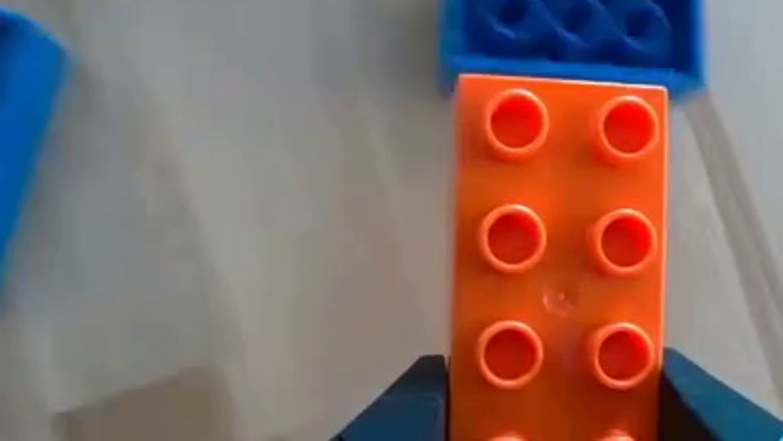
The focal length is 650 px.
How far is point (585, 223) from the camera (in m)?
0.09
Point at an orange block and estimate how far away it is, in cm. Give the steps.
Location: (561, 139)
Edges: (453, 293), (661, 297)
Size in pixels = √((661 − 453)² + (297 − 293)²) = 208 px
Actual size ≈ 3.0 cm
Distance = focal length × actual size / size in pixels = 650 × 3.0 / 208 = 9.4 cm
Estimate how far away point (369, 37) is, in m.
0.17
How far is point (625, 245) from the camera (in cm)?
9.2
